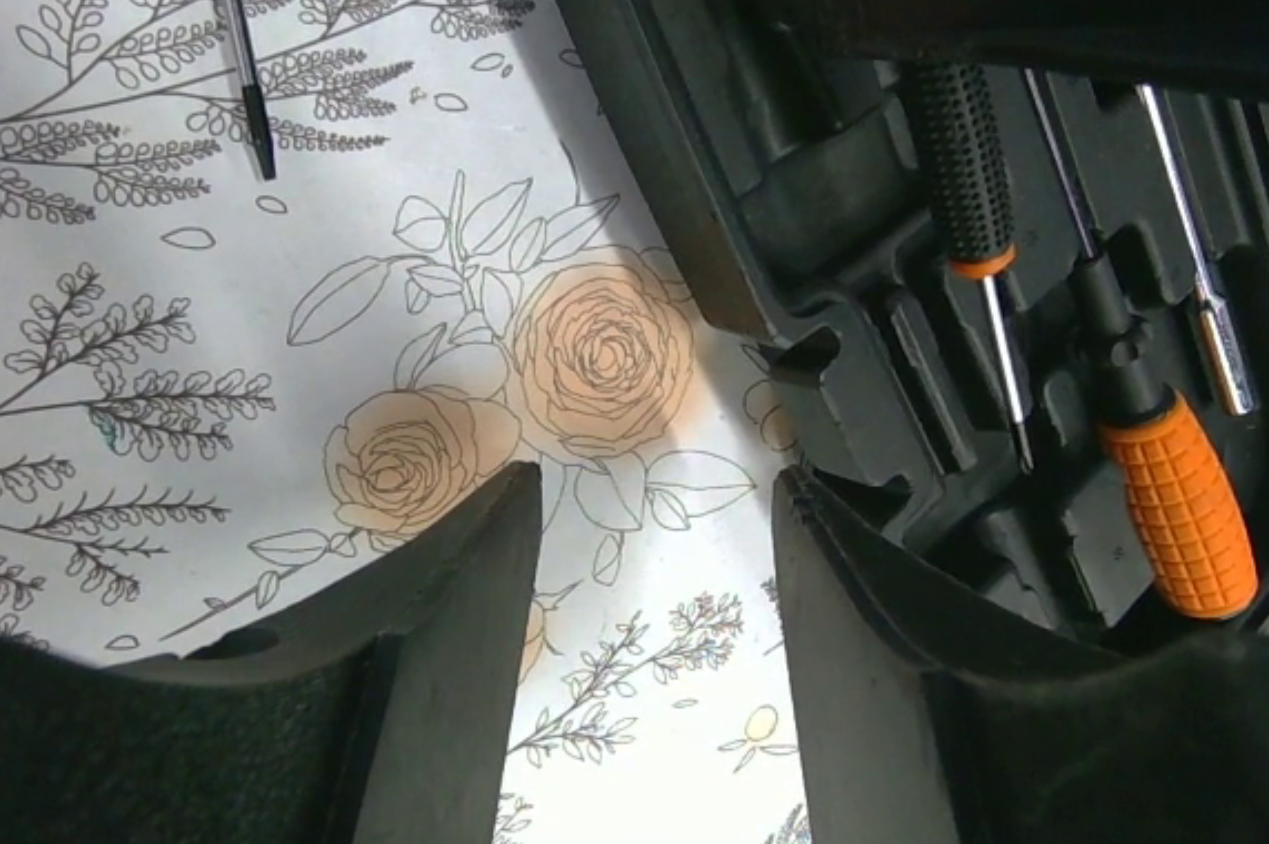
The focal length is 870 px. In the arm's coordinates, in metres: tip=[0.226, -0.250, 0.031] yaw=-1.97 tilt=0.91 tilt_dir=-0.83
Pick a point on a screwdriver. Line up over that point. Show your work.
Screwdriver: pixel (1185, 511)
Where the gripper would land: (602, 462)
Offset right in the picture ~ 0.135 m
Offset up in the picture ~ -0.018 m
Picture right, in the arm's axes = (cos(yaw), sin(yaw)) = (cos(-1.97), sin(-1.97)) = (-0.389, -0.921)
Picture up, in the arm's axes = (-sin(yaw), cos(yaw)) = (0.921, -0.389)
Move = offset right * picture right + offset up * picture up = 0.135 * (-0.389, -0.921) + (-0.018) * (0.921, -0.389) = (-0.069, -0.117) m
Goal = tip + move = (0.226, -0.250) + (-0.069, -0.117) = (0.157, -0.367) m
Distance to move = sqrt((-0.069)**2 + (-0.117)**2) = 0.136 m
Already lined up (within 0.02 m)? 0.136 >= 0.02, so no
